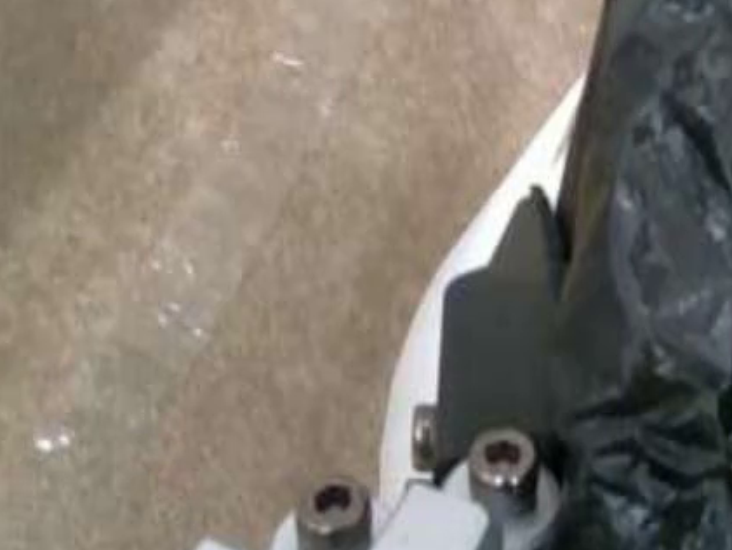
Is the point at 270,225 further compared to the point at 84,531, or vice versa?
the point at 270,225

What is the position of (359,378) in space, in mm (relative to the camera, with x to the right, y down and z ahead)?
(-3, 44, 494)

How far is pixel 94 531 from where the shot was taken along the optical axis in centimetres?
44.0

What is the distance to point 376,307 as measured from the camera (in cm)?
51.2

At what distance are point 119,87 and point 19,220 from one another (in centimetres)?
8.5

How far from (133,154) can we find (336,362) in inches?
5.94

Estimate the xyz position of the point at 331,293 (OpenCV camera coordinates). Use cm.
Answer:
(-1.9, 0.8, 51.0)

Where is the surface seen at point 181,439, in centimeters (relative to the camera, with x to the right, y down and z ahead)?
(-9.4, 6.4, 46.5)

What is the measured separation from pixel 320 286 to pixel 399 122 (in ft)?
0.348

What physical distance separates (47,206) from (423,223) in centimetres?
21.4

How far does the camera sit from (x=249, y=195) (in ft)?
1.718

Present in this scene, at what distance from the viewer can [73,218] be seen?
500 mm

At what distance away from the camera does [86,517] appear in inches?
17.42

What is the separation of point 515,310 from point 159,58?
1.544 feet

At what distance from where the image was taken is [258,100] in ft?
1.803

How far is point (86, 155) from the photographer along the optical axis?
0.515 m

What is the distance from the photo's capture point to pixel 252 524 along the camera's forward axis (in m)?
0.454

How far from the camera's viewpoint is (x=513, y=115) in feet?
1.905

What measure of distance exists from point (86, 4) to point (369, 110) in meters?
0.180

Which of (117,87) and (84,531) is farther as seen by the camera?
(117,87)
